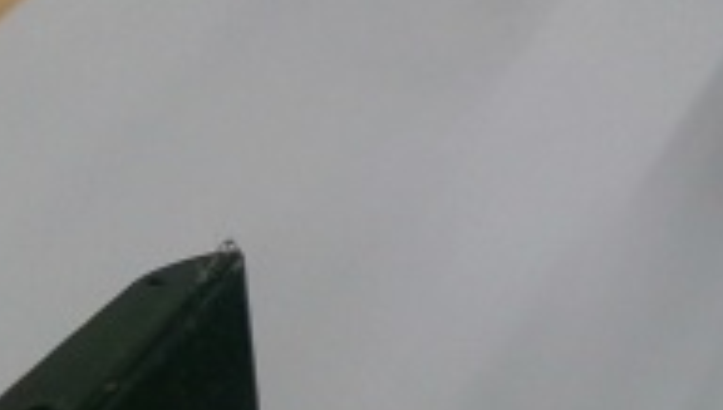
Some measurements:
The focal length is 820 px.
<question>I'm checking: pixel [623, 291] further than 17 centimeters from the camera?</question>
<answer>yes</answer>
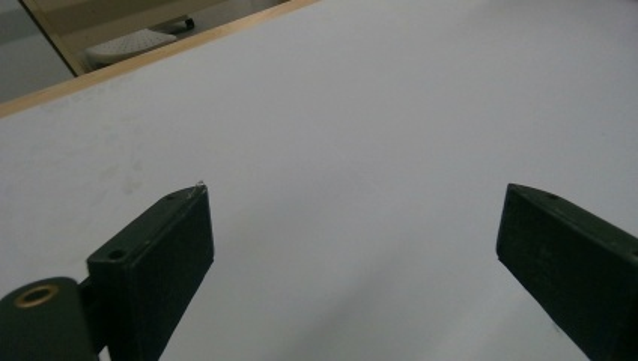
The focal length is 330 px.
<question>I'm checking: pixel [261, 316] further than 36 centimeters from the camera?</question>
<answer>no</answer>
